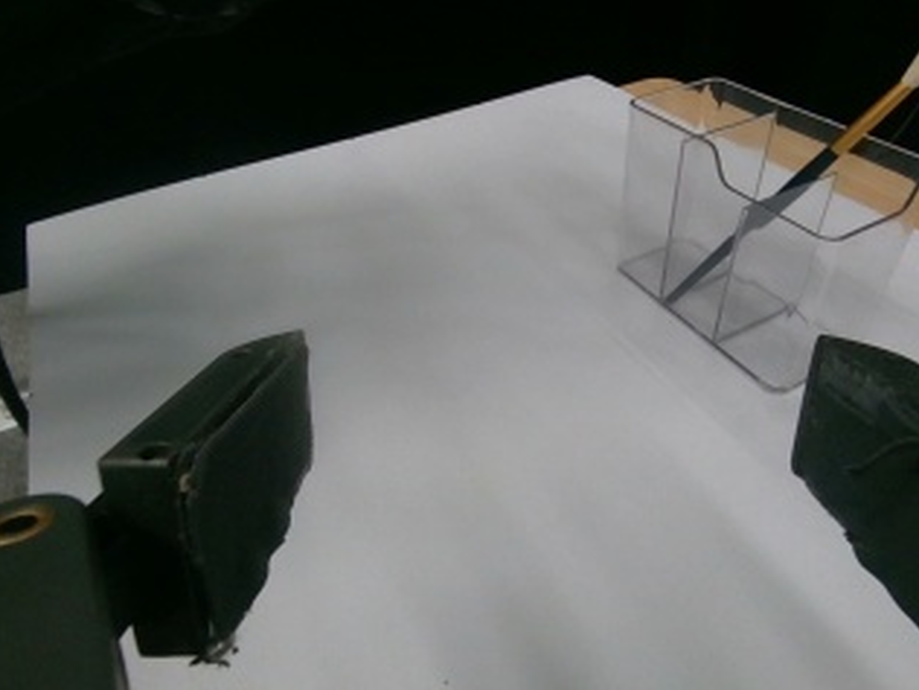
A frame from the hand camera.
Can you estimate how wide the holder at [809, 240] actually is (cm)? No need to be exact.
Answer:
13 cm
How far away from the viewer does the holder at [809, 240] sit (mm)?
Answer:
245 mm
